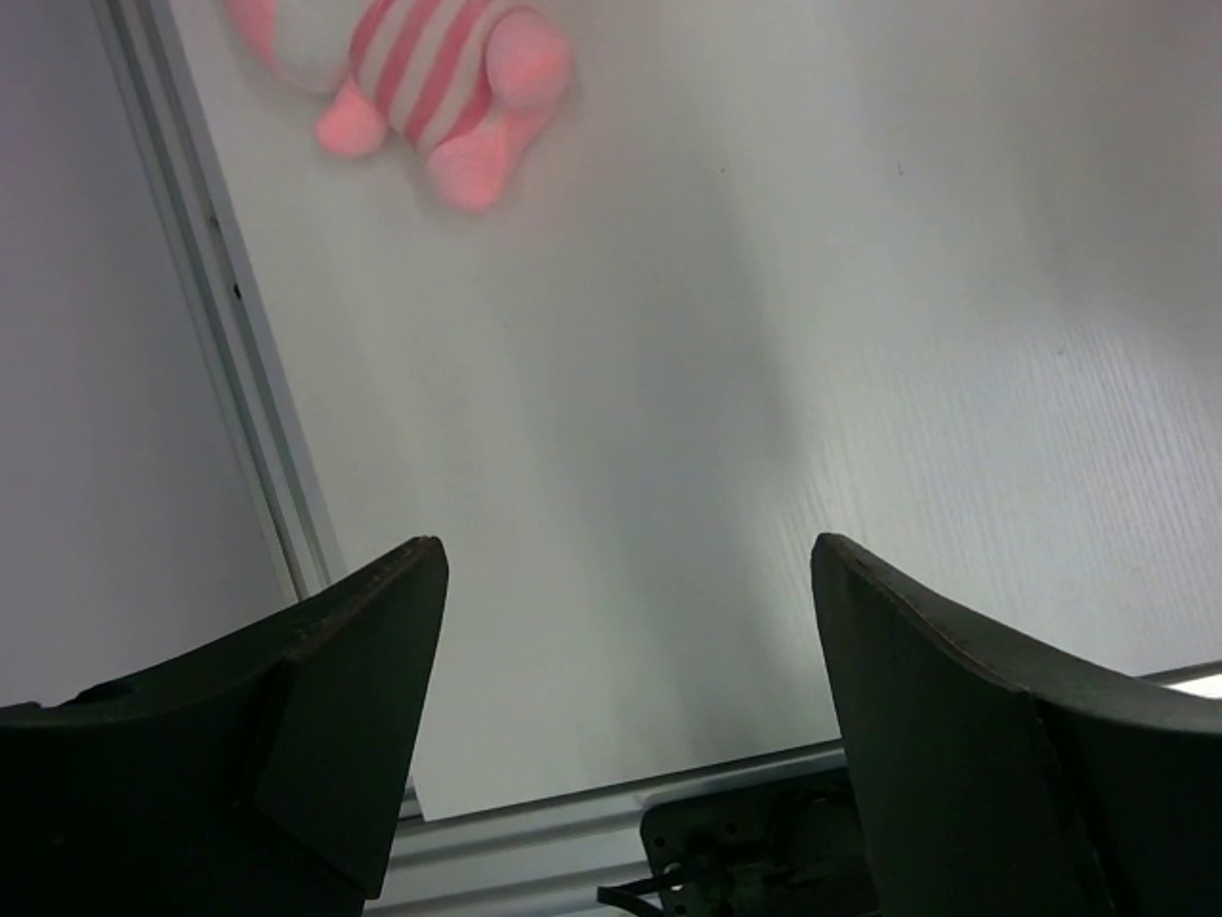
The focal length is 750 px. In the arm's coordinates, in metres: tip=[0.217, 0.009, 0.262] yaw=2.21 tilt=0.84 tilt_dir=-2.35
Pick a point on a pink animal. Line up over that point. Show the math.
Pink animal: at (455, 75)
Spot straight below the gripper: (712, 476)
Gap right in the picture ~ -0.108 m
Gap up in the picture ~ 0.182 m
Picture right, in the arm's axes = (cos(yaw), sin(yaw)) = (cos(2.21), sin(2.21)) = (-0.597, 0.803)
Picture up, in the arm's axes = (-sin(yaw), cos(yaw)) = (-0.803, -0.597)
Move = gap right * picture right + gap up * picture up = -0.108 * (-0.597, 0.803) + 0.182 * (-0.803, -0.597) = (-0.082, -0.195) m
Goal = tip + move = (0.217, 0.009) + (-0.082, -0.195) = (0.135, -0.186) m
Length of the move = sqrt((-0.082)**2 + (-0.195)**2) = 0.212 m
Already lined up (within 0.02 m)? 0.212 >= 0.02, so no
